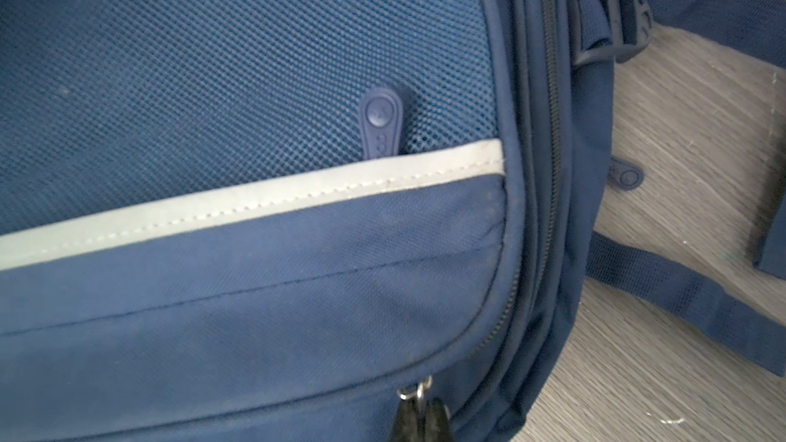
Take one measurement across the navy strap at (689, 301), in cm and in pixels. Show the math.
Actual span ≈ 2.3 cm
Edges: (681, 318), (703, 275)
Apparent span = sqrt((703 - 681)^2 + (318 - 275)^2) = 48 px
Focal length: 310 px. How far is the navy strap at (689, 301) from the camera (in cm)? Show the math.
Distance from the camera = focal length * actual span / apparent span = 310 * 2.3 / 48 = 14.9 cm
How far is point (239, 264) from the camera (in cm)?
7.9
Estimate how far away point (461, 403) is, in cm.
10.0
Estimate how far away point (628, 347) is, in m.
0.169
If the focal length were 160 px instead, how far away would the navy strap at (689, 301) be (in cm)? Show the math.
Distance from the camera = focal length * actual span / apparent span = 160 * 2.3 / 48 = 7.7 cm
